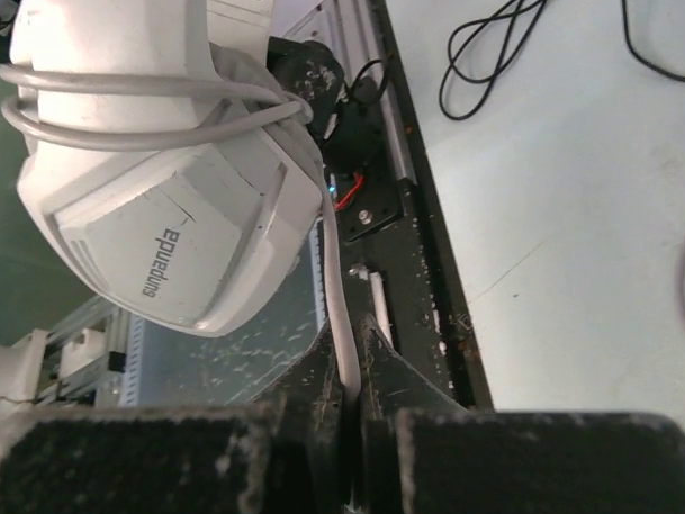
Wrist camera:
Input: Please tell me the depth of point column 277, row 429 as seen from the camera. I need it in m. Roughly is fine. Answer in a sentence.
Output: Point column 277, row 429 lies at roughly 0.04 metres from the camera.
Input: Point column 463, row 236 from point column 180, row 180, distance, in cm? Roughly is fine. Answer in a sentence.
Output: Measured in 3D, the distance from point column 463, row 236 to point column 180, row 180 is 32 centimetres.
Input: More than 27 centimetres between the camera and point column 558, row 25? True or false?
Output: True
